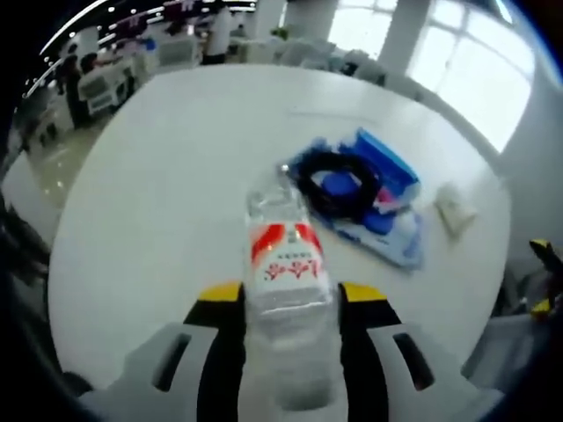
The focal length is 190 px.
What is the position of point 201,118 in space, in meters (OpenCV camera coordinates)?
(-0.170, -0.171, 0.305)

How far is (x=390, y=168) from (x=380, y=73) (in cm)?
218.0

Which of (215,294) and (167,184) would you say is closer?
(215,294)

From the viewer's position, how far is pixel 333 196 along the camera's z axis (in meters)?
0.209

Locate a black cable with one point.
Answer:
[339, 180]

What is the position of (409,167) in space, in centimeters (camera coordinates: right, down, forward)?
(16.4, -5.3, 21.2)

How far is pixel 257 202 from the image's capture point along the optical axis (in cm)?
13.9

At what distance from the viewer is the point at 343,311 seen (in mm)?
78

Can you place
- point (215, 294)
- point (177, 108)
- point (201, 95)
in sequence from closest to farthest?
point (215, 294) < point (177, 108) < point (201, 95)

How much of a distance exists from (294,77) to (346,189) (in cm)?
58.9

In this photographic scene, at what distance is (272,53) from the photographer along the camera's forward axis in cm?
209.5

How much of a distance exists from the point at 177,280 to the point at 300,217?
12.6cm

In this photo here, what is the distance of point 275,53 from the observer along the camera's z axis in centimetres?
210.3

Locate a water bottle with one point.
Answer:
(286, 264)

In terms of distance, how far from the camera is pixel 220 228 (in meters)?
0.182

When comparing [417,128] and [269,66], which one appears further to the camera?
[269,66]

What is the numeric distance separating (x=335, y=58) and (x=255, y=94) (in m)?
2.488

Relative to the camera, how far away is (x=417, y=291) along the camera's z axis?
0.562ft

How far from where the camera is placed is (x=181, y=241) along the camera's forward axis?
0.163 meters
